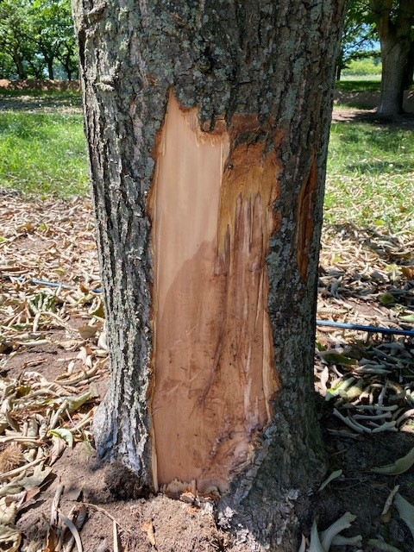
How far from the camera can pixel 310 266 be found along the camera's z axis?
1315mm

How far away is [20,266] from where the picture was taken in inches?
121

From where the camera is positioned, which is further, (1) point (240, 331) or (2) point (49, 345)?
(2) point (49, 345)

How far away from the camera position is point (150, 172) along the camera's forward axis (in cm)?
113

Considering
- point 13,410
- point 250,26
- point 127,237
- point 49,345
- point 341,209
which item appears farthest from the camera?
point 341,209

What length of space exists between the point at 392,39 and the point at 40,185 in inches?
390

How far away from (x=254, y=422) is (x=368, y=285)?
1.74 meters

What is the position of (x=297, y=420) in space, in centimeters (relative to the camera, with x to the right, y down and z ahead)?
(27, 44, 144)

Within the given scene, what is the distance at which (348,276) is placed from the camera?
298 centimetres

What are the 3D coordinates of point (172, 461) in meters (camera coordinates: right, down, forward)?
(-0.10, 0.56, 1.45)

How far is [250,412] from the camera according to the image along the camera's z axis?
1372 mm

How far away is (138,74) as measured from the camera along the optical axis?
104cm

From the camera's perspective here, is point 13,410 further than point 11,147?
No

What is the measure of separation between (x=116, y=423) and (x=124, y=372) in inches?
8.6

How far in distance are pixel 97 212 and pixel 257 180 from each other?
456 mm

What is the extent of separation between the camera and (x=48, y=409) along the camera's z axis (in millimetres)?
1831

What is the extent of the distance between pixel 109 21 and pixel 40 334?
167 centimetres

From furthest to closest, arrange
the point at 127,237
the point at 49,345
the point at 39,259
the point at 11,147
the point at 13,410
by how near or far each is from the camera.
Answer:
the point at 11,147 > the point at 39,259 > the point at 49,345 > the point at 13,410 > the point at 127,237

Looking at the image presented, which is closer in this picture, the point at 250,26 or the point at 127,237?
the point at 250,26

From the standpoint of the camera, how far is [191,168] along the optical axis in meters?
1.11

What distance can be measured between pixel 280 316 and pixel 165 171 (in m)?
0.49

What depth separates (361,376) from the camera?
6.70 ft

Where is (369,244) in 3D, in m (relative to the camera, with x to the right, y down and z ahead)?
(1.17, -0.23, 3.45)
